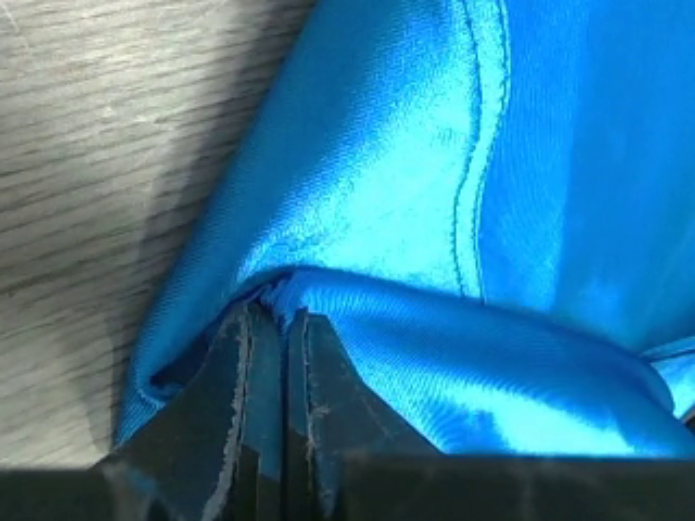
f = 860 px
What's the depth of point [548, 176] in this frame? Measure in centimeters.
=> 20.0 cm
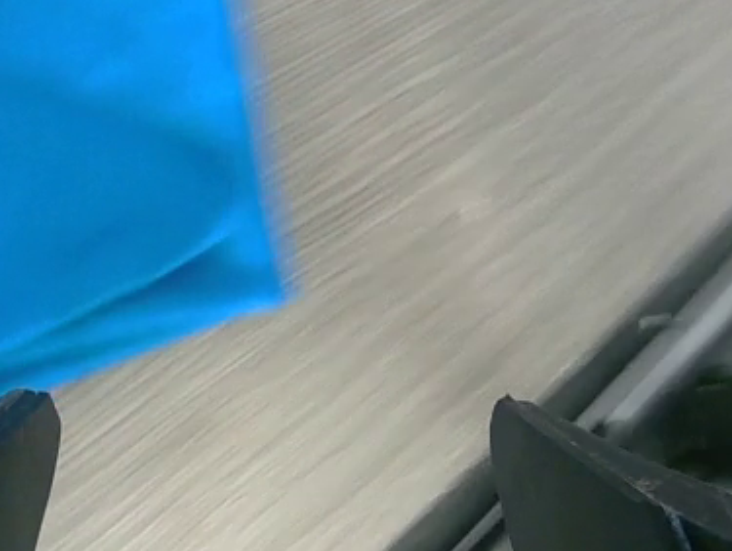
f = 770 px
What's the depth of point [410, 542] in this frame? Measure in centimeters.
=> 30.5 cm
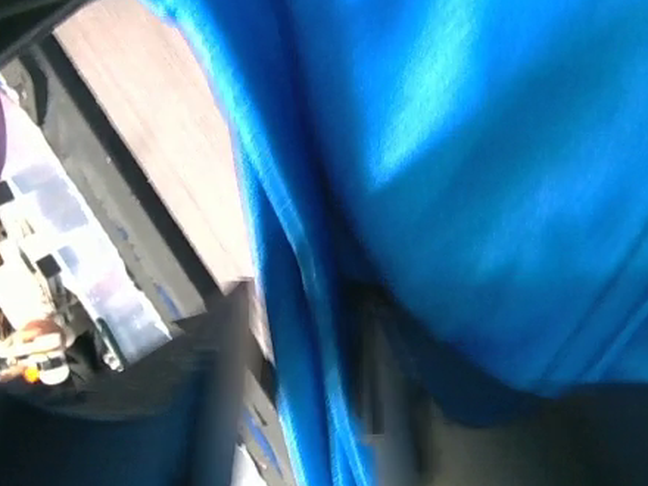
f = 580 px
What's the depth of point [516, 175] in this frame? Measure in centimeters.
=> 9.7 cm
